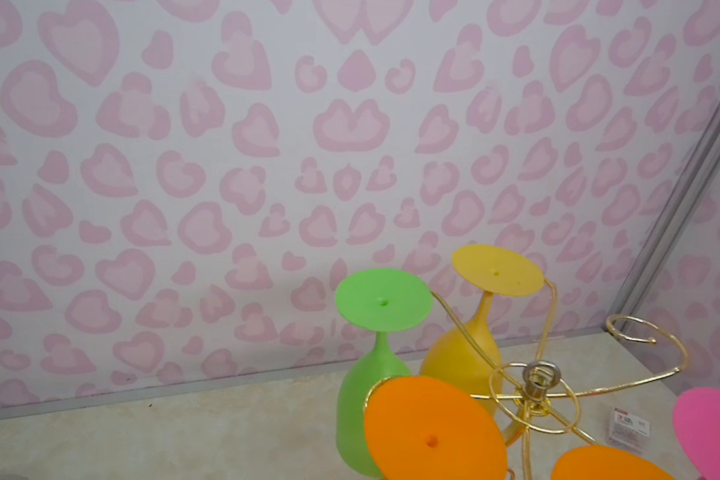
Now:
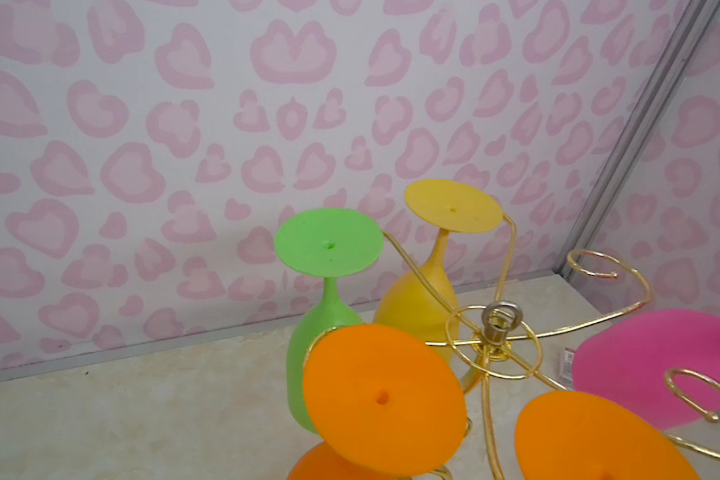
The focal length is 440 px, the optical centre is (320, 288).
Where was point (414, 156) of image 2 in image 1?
[459, 215]
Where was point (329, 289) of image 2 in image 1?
[380, 342]
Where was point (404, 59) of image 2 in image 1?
[451, 130]
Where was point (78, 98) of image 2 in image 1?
[166, 165]
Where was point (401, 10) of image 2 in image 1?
[450, 88]
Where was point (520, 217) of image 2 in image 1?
[564, 277]
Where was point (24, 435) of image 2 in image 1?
[94, 459]
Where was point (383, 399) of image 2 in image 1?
[432, 443]
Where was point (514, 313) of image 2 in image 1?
[553, 372]
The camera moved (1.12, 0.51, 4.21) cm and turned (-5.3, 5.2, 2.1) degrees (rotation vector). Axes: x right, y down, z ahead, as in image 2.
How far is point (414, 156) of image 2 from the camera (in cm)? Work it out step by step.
Match in image 1: (459, 215)
Lens distortion: small, but non-square pixels can throw off triangulation
Estimated depth ≈ 64.6 cm
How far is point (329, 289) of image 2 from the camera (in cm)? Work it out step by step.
Match in image 1: (380, 342)
Lens distortion: small
With the camera's turn undone = (380, 342) rotated by (5.3, -5.2, -2.1) degrees = (341, 299)
Shift in x = 341 − 329 = 12 px
Pixels from centre = 341 − 320 = 21 px
Depth = (focal length × move right − pixels from centre × move ahead) ÷ shift = (440 × 1.12 − 21 × 4.21) ÷ 12 = (492.8 − 88.41) ÷ 12 = 404.39 ÷ 12 = 33.7 cm
